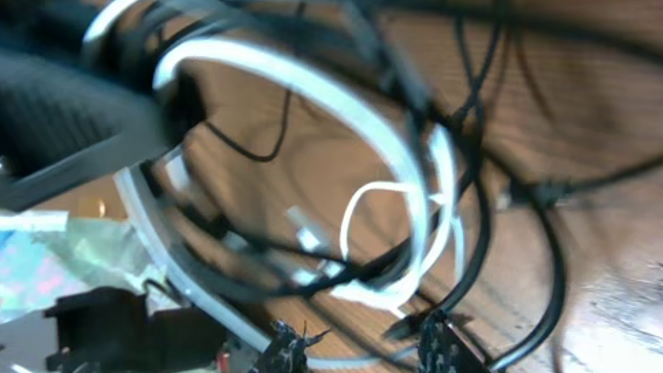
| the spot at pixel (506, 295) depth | 23 centimeters |
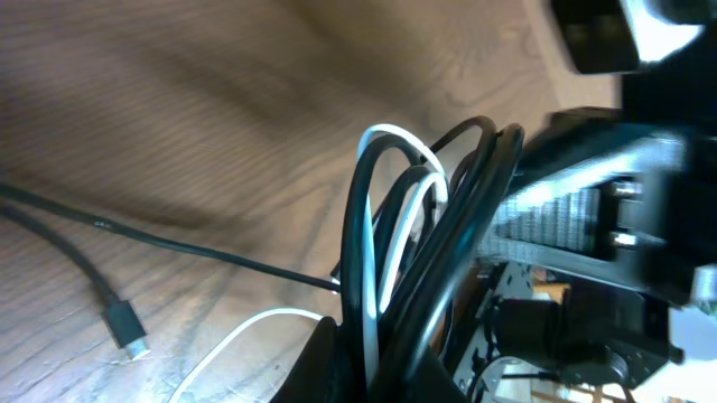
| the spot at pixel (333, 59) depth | 33 centimeters |
